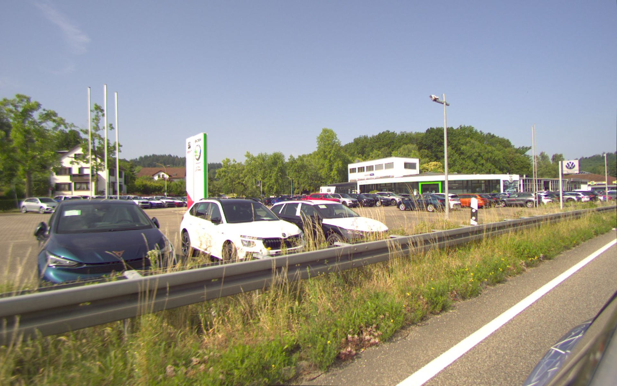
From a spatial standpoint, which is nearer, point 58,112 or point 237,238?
point 237,238

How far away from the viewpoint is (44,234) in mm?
5042

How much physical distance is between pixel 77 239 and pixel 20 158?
3802 cm

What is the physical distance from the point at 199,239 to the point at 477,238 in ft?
21.0

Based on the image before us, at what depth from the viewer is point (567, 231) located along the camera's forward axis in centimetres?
921

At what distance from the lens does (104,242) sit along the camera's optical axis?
15.2 ft

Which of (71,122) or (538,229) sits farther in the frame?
(71,122)

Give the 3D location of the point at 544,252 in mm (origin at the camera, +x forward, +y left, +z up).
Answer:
(6927, -5212, -1316)

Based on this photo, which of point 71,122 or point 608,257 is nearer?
point 608,257

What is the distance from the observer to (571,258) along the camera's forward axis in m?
7.20

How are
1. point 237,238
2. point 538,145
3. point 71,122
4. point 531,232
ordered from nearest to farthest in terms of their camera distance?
1. point 237,238
2. point 531,232
3. point 538,145
4. point 71,122

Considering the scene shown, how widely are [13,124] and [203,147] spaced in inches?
870

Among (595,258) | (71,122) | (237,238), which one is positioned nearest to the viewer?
(237,238)

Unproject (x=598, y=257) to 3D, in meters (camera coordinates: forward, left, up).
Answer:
(7.31, -6.74, -1.50)

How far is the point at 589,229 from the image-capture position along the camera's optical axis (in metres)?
10.5

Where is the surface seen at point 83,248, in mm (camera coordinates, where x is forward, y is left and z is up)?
(4354, 3012, -777)

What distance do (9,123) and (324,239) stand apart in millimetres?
39619

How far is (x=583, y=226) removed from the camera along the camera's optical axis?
35.1 ft

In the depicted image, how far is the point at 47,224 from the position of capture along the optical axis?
5.23 m

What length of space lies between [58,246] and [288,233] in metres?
3.79

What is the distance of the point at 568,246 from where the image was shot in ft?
27.6

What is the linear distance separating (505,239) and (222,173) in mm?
61539

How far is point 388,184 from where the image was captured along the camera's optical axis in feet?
250
